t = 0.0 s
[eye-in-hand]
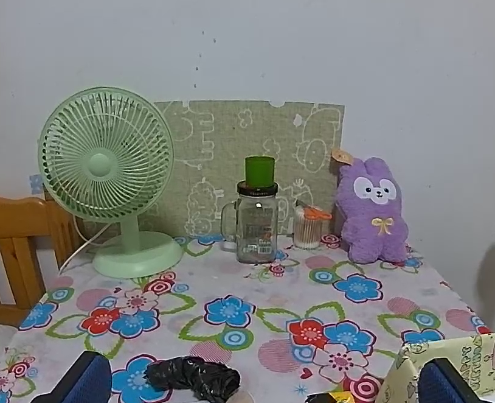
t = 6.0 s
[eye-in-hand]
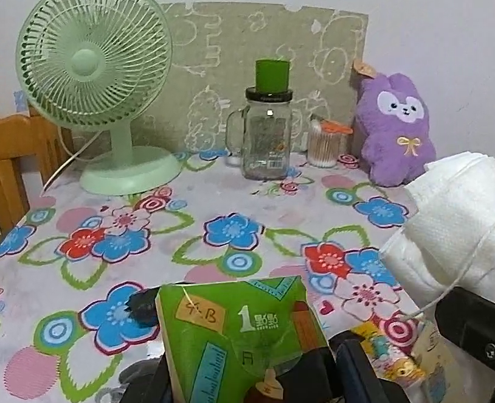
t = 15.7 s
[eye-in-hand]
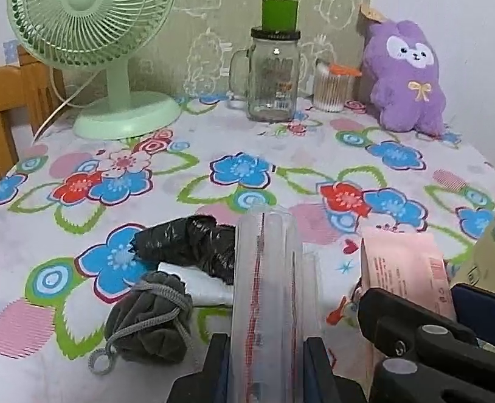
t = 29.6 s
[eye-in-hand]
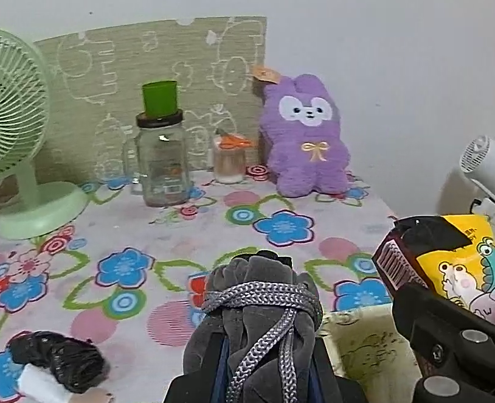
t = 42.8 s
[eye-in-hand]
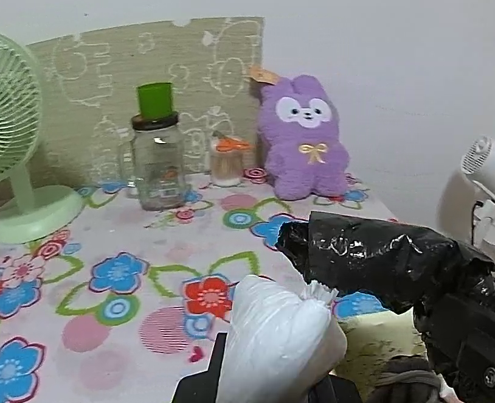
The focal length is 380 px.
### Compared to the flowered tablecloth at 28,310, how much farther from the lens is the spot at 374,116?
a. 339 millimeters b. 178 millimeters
a. 339 millimeters

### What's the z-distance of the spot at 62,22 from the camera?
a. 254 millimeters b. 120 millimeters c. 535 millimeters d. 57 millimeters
c. 535 millimeters

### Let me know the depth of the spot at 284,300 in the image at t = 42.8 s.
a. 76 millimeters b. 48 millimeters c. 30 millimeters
a. 76 millimeters

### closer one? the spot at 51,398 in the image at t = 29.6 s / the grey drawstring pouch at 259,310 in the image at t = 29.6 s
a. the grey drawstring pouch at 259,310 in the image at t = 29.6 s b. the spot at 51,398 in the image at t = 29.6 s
a. the grey drawstring pouch at 259,310 in the image at t = 29.6 s

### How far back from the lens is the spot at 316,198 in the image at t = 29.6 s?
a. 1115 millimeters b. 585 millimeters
b. 585 millimeters

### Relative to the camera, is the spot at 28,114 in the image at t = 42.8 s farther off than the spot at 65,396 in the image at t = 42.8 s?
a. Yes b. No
a. Yes

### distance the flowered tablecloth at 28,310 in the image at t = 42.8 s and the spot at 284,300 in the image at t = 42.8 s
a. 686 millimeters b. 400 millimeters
b. 400 millimeters

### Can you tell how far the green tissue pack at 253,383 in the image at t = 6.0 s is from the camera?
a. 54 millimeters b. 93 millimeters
b. 93 millimeters

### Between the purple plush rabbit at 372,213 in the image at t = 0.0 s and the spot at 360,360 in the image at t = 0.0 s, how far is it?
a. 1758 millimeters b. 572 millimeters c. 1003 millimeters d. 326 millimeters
d. 326 millimeters

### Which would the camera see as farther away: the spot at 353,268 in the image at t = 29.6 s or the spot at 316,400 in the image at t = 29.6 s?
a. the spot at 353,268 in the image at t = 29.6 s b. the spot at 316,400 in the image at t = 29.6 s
a. the spot at 353,268 in the image at t = 29.6 s

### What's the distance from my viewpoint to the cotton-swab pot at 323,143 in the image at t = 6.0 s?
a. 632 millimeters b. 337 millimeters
a. 632 millimeters

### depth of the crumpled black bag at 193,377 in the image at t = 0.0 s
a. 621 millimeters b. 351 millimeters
b. 351 millimeters

